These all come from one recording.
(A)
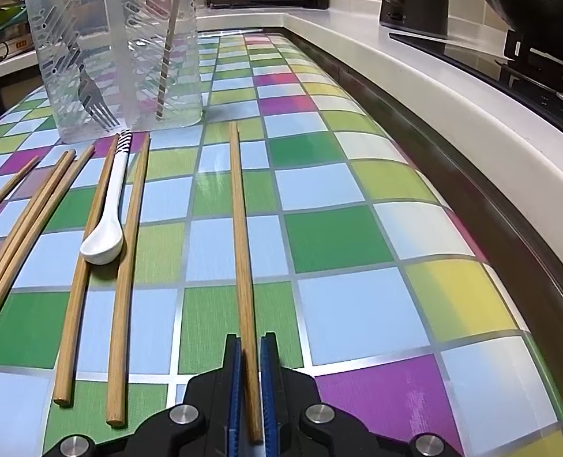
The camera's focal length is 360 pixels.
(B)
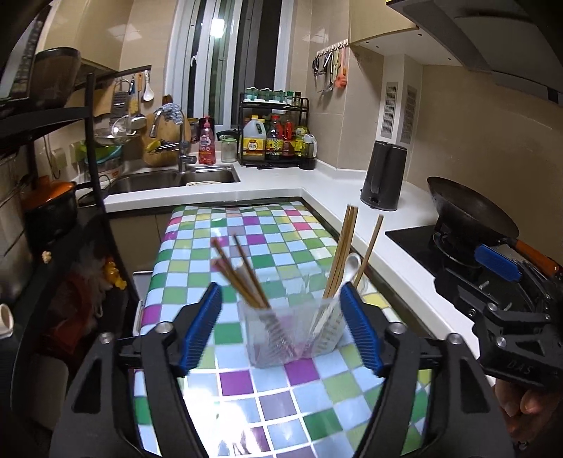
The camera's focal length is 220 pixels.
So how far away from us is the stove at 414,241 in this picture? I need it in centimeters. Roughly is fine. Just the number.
54
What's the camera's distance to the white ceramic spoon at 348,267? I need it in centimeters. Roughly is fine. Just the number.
27
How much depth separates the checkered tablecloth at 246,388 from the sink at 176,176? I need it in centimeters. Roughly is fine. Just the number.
81
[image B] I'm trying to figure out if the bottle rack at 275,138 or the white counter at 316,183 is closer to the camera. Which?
white counter
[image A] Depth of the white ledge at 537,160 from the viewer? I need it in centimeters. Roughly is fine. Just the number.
16
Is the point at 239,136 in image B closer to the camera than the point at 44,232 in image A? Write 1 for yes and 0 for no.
0
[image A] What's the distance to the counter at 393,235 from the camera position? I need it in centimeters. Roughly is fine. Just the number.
18
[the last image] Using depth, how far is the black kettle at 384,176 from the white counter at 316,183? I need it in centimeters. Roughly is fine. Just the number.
34
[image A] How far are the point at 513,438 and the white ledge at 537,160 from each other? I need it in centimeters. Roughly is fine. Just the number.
15
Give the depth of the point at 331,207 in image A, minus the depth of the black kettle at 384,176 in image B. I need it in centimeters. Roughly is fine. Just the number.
-49
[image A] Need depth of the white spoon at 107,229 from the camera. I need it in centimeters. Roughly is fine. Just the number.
17
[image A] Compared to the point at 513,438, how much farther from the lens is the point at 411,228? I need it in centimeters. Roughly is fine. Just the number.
9
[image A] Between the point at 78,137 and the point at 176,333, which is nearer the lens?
point at 176,333
